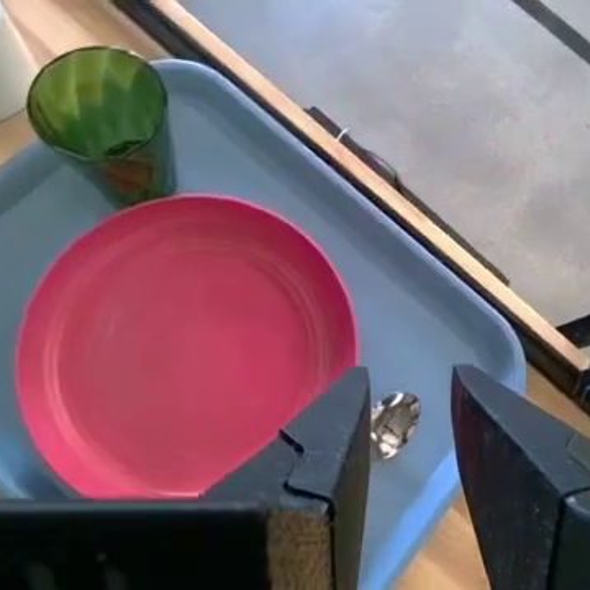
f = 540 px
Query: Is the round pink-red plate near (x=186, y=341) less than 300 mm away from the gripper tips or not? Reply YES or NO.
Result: NO
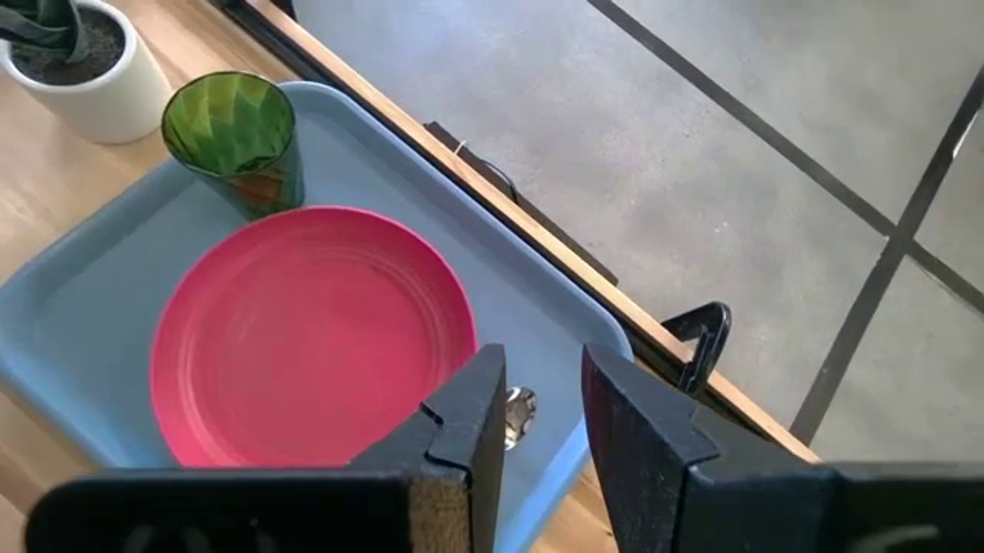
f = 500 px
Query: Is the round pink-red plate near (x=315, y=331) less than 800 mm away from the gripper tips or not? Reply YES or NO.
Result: YES
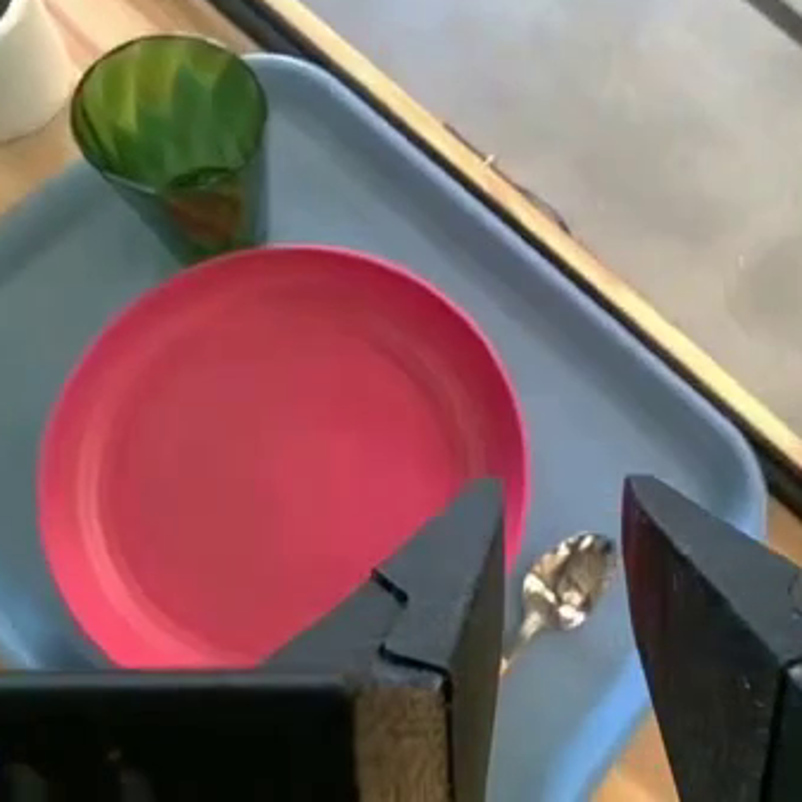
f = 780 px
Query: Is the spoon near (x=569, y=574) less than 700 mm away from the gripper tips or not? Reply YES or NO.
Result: YES
